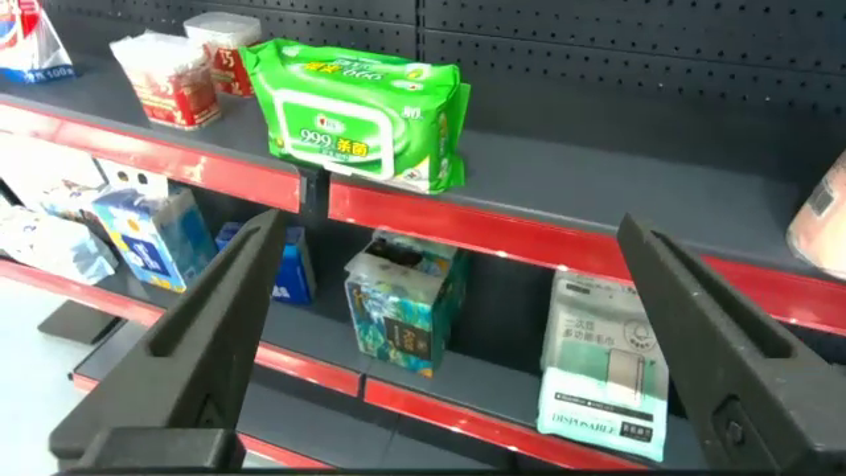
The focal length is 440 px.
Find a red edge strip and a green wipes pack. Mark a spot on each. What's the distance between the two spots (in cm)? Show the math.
Red edge strip: at (278, 454), depth ≈ 96.2 cm
Green wipes pack: at (362, 110), depth ≈ 35.9 cm
Difference across the image ≈ 63.1 cm
Depth difference = 96.2 - 35.9 = 60.3 cm
Straight-line distance = sqrt(difference across the image^2 + depth difference^2) = sqrt(63.1^2 + 60.3^2) = 87.3 cm
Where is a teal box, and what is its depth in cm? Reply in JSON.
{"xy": [156, 230], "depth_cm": 72.5}
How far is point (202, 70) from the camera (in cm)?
47.4
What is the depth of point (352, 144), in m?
0.382
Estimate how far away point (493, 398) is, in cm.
68.2
